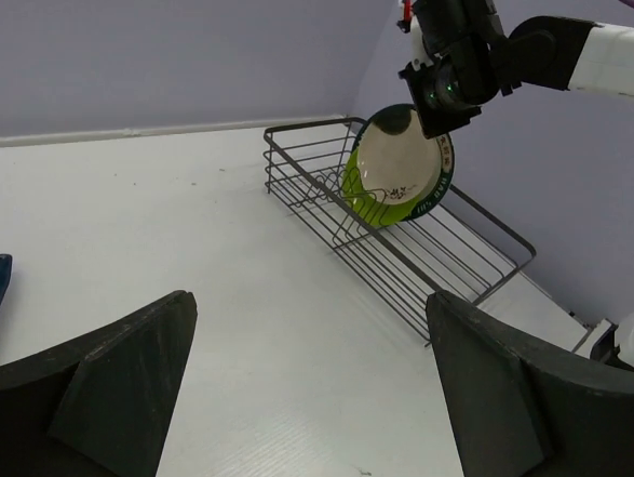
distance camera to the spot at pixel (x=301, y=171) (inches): 24.9
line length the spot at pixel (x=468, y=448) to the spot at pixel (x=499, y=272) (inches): 28.6
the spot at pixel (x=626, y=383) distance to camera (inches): 2.5
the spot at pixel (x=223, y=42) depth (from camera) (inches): 29.6
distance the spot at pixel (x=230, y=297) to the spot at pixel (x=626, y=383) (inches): 19.4
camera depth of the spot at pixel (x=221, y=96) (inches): 32.7
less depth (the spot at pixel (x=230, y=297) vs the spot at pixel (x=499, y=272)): spot at pixel (x=230, y=297)
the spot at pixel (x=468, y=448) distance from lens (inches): 4.3
